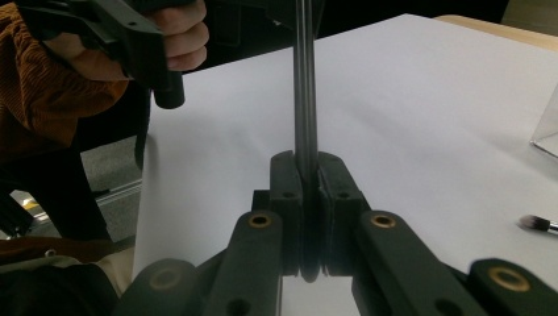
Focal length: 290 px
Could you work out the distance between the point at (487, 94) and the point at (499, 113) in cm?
3.9

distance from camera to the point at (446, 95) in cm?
31.2

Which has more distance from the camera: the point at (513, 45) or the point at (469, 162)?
point at (513, 45)

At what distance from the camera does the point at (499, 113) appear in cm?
27.2

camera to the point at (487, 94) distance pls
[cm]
30.0

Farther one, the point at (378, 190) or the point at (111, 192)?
point at (111, 192)

